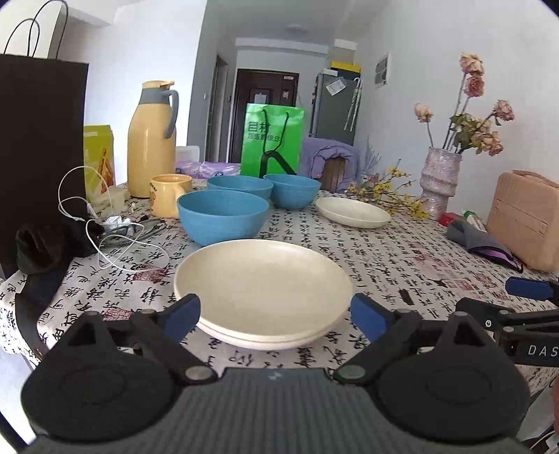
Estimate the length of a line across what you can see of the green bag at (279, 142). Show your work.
True size ≈ 16.9 cm
Opposite edges: (243, 138), (301, 145)
Size in pixels = sqrt((301 - 243)^2 + (145 - 138)^2) = 58 px
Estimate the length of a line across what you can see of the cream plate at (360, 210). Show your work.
True size ≈ 18.9 cm
Opposite edges: (315, 204), (388, 222)
Size in pixels = sqrt((388 - 315)^2 + (222 - 204)^2) = 75 px
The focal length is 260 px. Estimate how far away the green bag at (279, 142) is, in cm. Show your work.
Distance = focal length * true size / size in pixels = 260 * 16.9 / 58 = 75.8 cm
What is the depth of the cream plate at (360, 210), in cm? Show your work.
Distance = focal length * true size / size in pixels = 260 * 18.9 / 75 = 65.5 cm
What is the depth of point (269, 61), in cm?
413.5
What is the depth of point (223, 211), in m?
0.468
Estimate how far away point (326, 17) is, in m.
2.511
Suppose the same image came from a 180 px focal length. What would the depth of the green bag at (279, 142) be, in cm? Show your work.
Distance = focal length * true size / size in pixels = 180 * 16.9 / 58 = 52.4 cm
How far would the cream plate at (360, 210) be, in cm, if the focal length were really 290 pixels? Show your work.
Distance = focal length * true size / size in pixels = 290 * 18.9 / 75 = 73.1 cm
